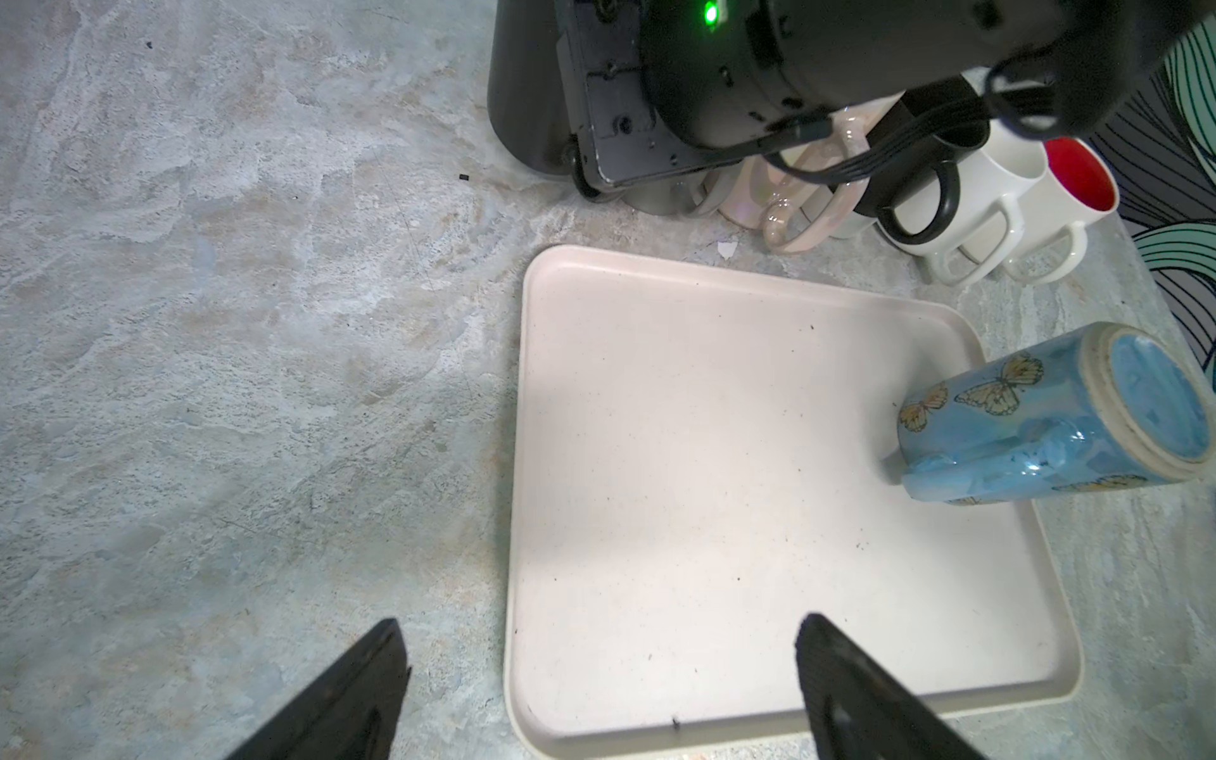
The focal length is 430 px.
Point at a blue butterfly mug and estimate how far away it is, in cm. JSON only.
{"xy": [1078, 415], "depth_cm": 22.3}
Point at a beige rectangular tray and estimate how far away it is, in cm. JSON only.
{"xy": [711, 513], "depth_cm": 26.3}
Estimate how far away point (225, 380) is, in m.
0.223
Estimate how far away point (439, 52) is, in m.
0.331
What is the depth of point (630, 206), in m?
0.327
